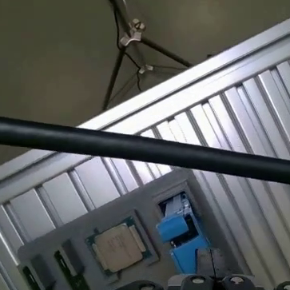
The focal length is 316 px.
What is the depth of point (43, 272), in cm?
31.4
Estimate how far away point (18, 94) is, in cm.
115.8
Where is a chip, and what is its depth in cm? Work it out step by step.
Location: (119, 248)
Opposite edges: (97, 258), (140, 237)
Span in the image = √((140 - 97)² + (258 - 237)²) = 48 px
Actual span ≈ 4.9 cm
Distance = focal length · actual span / span in the image = 316 · 4.9 / 48 = 32.3 cm
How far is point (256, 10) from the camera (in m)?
1.155
